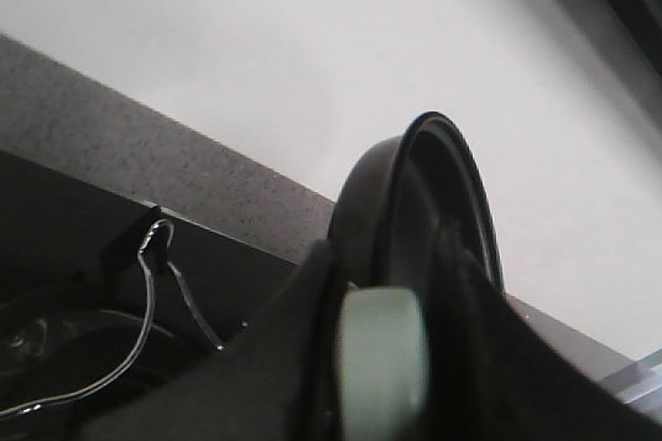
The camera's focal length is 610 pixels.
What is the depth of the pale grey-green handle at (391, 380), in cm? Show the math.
Actual span ≈ 1.3 cm
Opposite edges: (337, 380), (428, 380)
Span in the image = 428 - 337 = 91 px
Depth = focal length * actual span / span in the image = 610 * 1.3 / 91 = 8.7 cm
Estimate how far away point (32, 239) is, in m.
0.331
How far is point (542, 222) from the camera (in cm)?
72.5
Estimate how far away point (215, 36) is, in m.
0.442
